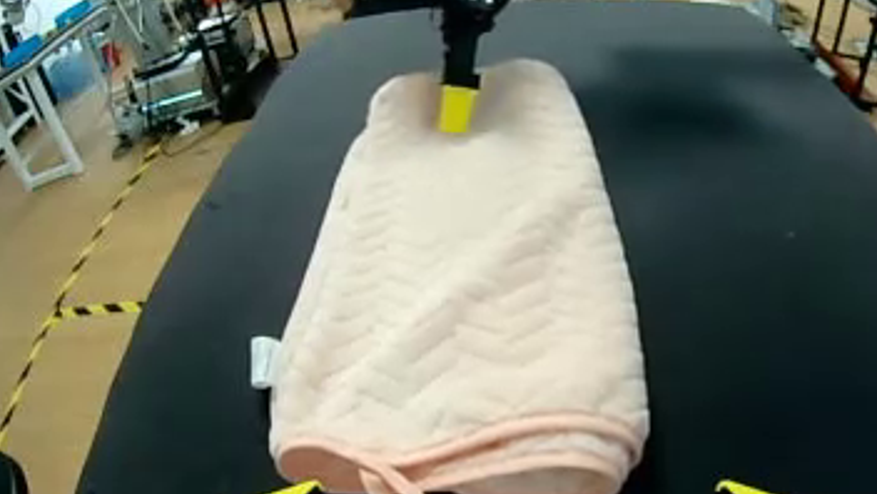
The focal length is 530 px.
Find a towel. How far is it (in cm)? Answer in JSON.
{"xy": [459, 345], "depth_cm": 24.7}
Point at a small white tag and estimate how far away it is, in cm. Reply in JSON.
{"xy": [260, 377], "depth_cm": 27.7}
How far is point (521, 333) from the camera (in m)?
0.250
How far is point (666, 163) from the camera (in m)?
0.409
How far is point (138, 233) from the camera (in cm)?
152.8
